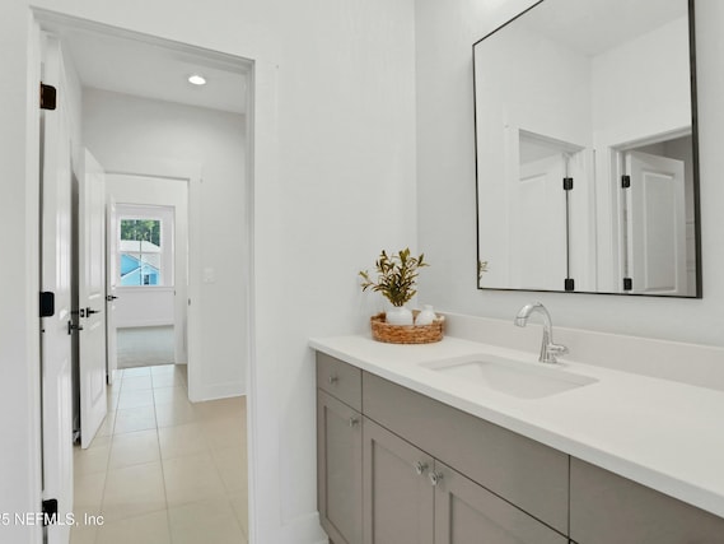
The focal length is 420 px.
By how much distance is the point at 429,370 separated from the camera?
1.29 m

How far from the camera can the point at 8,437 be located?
132cm

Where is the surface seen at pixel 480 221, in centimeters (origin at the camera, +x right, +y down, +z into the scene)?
(49, -21, 174)

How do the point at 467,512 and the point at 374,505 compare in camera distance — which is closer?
the point at 467,512

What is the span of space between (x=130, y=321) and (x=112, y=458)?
629cm

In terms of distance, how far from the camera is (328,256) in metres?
1.84

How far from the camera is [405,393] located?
1.22 m

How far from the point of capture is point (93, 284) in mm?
3014

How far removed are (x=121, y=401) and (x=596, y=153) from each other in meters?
4.03

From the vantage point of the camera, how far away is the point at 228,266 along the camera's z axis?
13.0 ft

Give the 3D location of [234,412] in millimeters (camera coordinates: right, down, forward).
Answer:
(-1035, 1141, 3460)

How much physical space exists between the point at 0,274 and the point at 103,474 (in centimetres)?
161

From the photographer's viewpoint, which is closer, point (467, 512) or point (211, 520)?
point (467, 512)

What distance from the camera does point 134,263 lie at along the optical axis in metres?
8.39

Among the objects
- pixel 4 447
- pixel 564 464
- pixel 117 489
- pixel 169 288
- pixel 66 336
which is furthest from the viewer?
pixel 169 288

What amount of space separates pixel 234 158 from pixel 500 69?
114 inches

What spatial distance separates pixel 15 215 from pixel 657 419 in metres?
1.79

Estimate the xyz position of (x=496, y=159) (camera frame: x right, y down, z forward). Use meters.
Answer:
(0.54, -0.45, 1.68)

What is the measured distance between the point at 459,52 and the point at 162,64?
2.26 m

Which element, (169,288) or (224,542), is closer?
(224,542)

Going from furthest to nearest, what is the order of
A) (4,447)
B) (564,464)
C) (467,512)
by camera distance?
1. (4,447)
2. (467,512)
3. (564,464)

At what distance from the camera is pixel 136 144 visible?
3.54 meters

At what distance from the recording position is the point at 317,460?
1.77 meters
